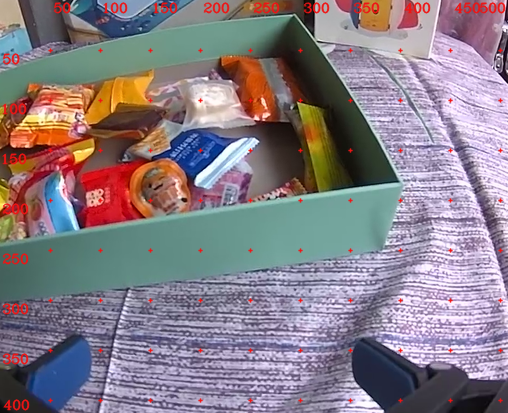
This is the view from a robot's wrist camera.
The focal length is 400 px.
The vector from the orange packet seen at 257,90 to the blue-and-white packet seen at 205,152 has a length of nine centimetres.
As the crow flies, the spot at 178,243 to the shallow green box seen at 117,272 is four centimetres.
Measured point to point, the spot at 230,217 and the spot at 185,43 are twenty-four centimetres apart.
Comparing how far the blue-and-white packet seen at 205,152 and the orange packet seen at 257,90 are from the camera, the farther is the orange packet.
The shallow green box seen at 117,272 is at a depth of twenty-two centimetres.
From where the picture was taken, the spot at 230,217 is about twenty centimetres away.
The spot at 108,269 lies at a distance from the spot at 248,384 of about ten centimetres.
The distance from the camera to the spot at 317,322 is twenty-one centimetres.
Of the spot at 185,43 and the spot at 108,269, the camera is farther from the spot at 185,43.
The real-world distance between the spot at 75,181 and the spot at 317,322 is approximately twenty centimetres.
